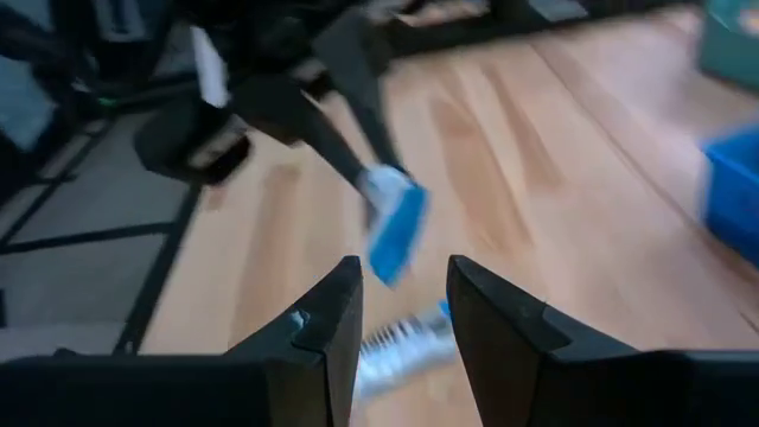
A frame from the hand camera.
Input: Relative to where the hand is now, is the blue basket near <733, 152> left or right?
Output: Right for the blue basket near <733, 152>.
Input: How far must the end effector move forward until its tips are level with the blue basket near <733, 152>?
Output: Roughly 0.128m.
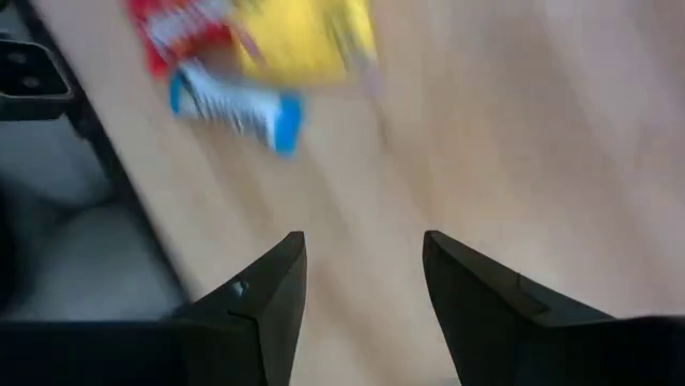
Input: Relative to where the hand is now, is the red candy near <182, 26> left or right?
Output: Left for the red candy near <182, 26>.
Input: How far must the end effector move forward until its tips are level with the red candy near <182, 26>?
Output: Roughly 0.121m.
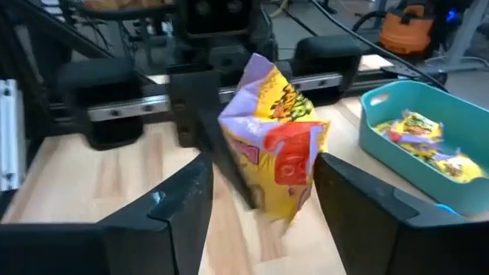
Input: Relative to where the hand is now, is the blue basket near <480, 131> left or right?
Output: Right for the blue basket near <480, 131>.
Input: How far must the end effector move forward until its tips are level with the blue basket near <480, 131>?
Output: Roughly 0.270m.
